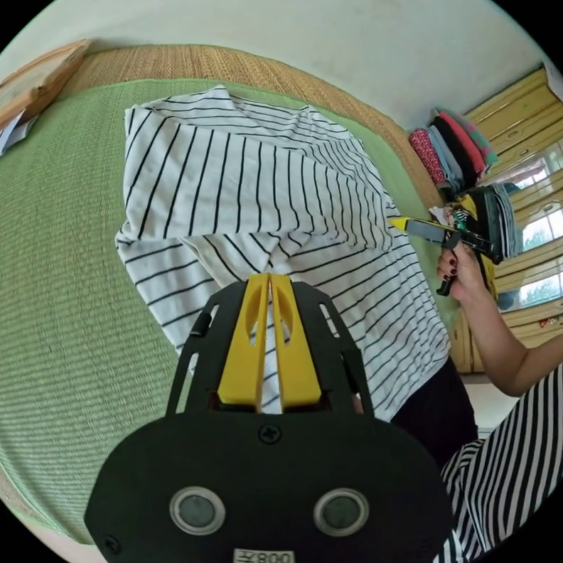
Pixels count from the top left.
**Is point column 329, row 254 less than 0.2 metres out from the lens?**
No.

**Is the separation between point column 128, row 146 and the camera under 0.5 metres?**
Yes.

**Is it the case that point column 244, row 227 is closer to the camera than point column 104, row 332?**
No.

**Guess how far point column 121, row 424 is from the lens.**
0.146 metres.

